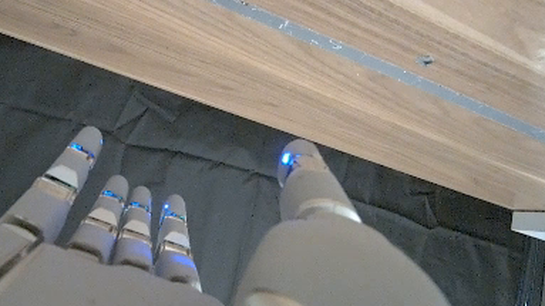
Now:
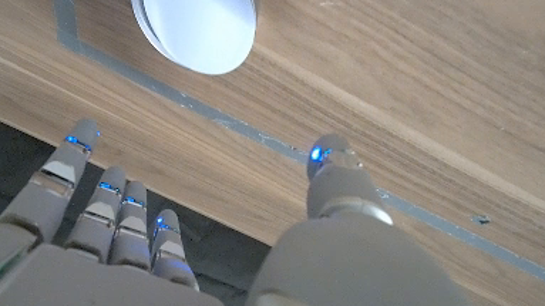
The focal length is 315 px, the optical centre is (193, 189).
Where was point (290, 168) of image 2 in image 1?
[246, 28]
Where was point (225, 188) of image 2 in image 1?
[188, 60]
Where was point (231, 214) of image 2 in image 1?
[198, 88]
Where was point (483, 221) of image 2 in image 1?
[427, 61]
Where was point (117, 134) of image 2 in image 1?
[65, 10]
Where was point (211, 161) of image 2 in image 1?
[168, 30]
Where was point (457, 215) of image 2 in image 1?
[404, 59]
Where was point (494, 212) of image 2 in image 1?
[436, 51]
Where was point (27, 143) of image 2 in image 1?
out of view
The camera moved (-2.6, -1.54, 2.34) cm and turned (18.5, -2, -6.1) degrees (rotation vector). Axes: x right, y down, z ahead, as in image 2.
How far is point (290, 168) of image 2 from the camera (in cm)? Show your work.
In image 1: (246, 28)
Lens distortion: small, but non-square pixels can throw off triangulation
Estimated depth ≈ 33.7 cm
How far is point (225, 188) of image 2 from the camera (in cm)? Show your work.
In image 1: (188, 60)
Lens distortion: small, but non-square pixels can throw off triangulation
Estimated depth ≈ 42.7 cm
